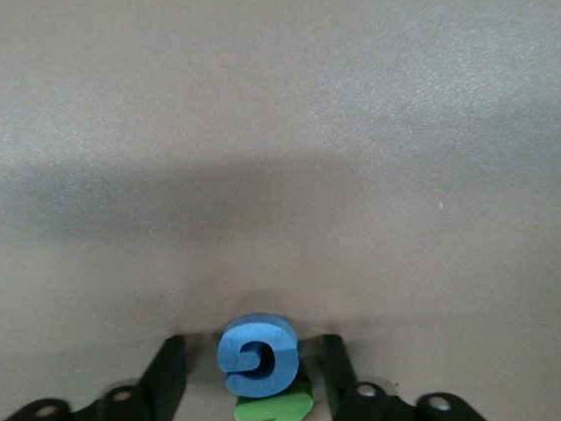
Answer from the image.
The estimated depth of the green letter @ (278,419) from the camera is 14.8 centimeters.
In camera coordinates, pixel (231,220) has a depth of 14.5 centimeters.
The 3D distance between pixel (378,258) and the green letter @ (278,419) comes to 7.4 centimeters.
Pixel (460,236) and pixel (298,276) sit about 6.2 centimeters from each other.
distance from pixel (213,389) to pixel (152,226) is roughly 7.1 centimeters
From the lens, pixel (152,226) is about 14.5 centimeters away.
